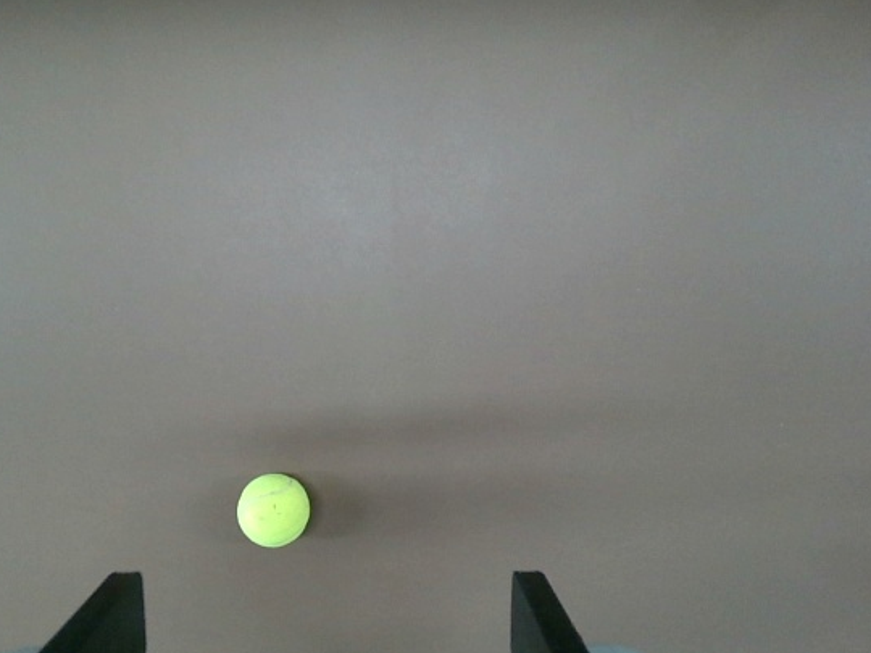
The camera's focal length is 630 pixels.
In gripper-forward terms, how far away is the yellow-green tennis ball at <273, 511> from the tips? About 15.1 inches
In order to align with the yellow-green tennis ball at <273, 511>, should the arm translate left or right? Left
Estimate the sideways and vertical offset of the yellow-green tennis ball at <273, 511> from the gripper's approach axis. Left 3.0 inches and down 4.6 inches
